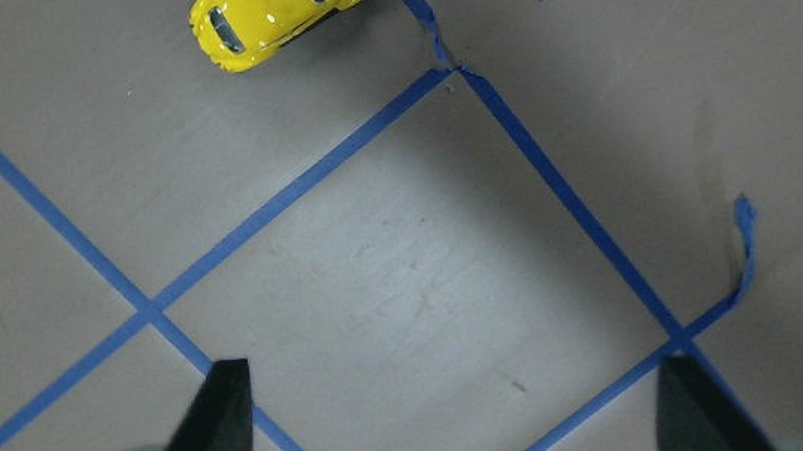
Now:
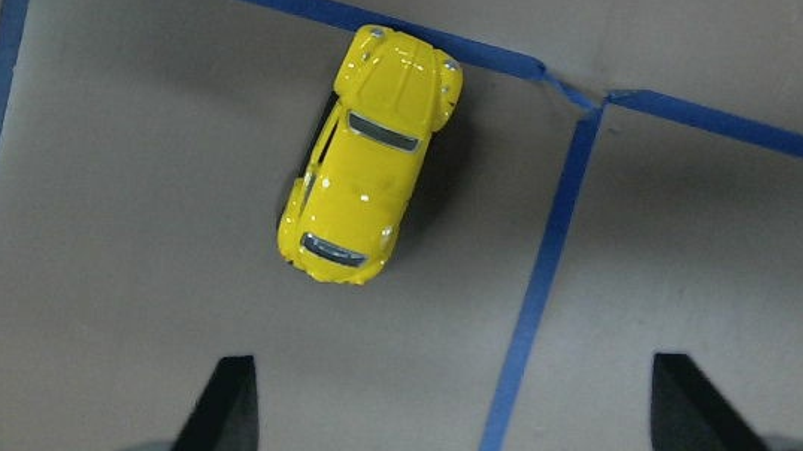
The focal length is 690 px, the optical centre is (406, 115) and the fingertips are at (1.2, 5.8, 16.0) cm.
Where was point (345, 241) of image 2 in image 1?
[238, 30]
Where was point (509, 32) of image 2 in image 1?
out of view
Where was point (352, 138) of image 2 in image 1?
out of view
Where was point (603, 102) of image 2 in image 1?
[455, 67]
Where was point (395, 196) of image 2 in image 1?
[289, 23]
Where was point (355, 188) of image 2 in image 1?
[266, 1]
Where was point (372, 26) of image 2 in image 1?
out of view
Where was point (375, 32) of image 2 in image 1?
out of view
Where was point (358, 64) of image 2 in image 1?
out of view
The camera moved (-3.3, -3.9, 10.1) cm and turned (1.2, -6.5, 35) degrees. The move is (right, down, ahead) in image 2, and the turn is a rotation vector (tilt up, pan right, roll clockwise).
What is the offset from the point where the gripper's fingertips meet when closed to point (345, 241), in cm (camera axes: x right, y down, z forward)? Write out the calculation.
Same point in image 1: (238, 30)
Lens distortion: small
Without the rotation = (238, 30) rotated by (-1.2, 6.5, -35) degrees = (301, 132)
Shift in y = 132 − 241 = -109 px
Pixels from centre = 132 − 115 = 17 px
Depth = (focal length × move down − pixels from centre × move ahead) / shift = (690 × (-3.9) − 17 × 10.1) / (-109) = (-2691 − 171.7) / (-109) = -2862.7 / (-109) = 26.3 cm
Right of the camera = (x − centre x) × depth / focal length = (345 − 406) × 26.3 / 690 = -2.3 cm
Down from the camera = (y − centre y) × depth / focal length = (241 − 115) × 26.3 / 690 = 4.8 cm
From the fingertips = (right, down, depth) − fingertips = (-2.3, 4.8, 26.3) − (1.2, 5.8, 16.0) = (-3.5, -1.0, 10.3) cm
Between the fingers? no
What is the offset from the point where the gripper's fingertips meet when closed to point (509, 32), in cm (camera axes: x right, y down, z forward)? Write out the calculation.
Same point in image 1: out of view, so can't triangulate
Depth ≈ 29.2 cm
Right of the camera = (x − centre x) × depth / focal length = (509 − 406) × 29.2 / 690 = 4.4 cm
Down from the camera = (y − centre y) × depth / focal length = (32 − 115) × 29.2 / 690 = -3.5 cm
From the fingertips = (right, down, depth) − fingertips = (4.4, -3.5, 29.2) − (1.2, 5.8, 16.0) = (3.2, -9.3, 13.2) cm
Between the fingers? no
